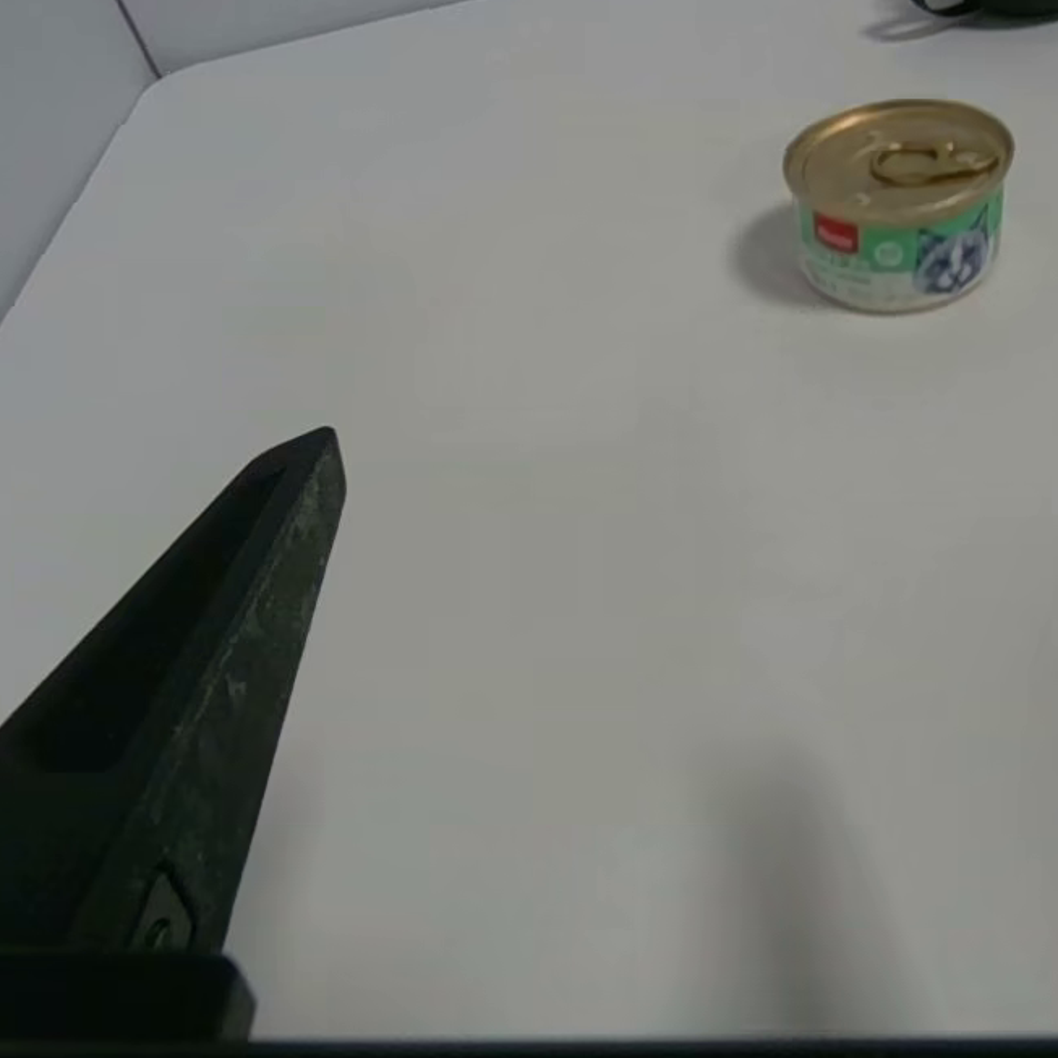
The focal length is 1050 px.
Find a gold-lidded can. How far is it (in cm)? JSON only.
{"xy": [891, 169], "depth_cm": 31.2}
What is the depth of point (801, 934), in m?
0.198
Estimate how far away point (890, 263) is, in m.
0.304
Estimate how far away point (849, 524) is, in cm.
26.7
